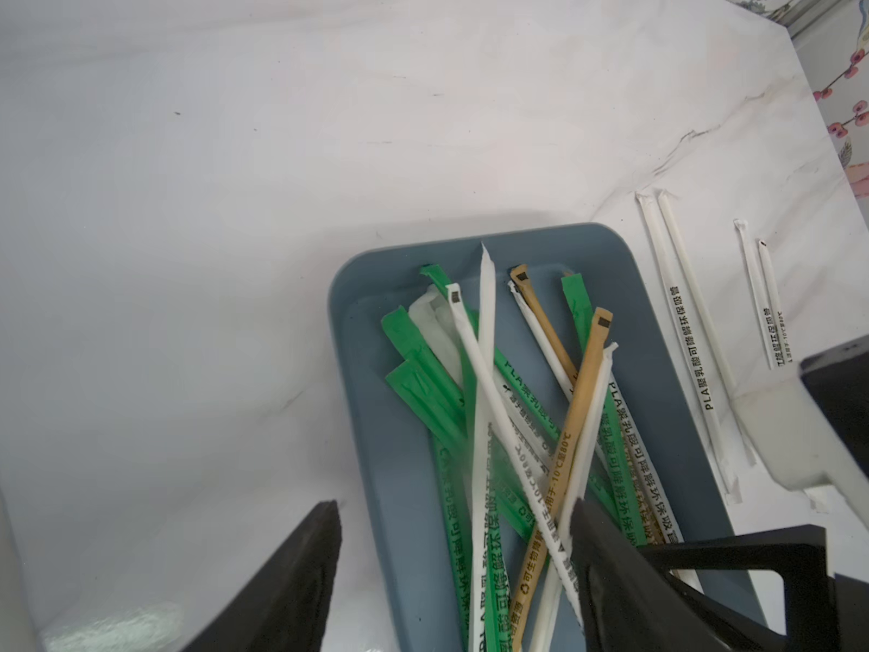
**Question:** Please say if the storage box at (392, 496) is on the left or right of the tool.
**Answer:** left

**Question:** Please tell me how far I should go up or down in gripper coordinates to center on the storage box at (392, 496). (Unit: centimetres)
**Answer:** down by 6.6

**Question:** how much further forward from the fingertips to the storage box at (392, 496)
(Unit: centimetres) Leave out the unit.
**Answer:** 6.2

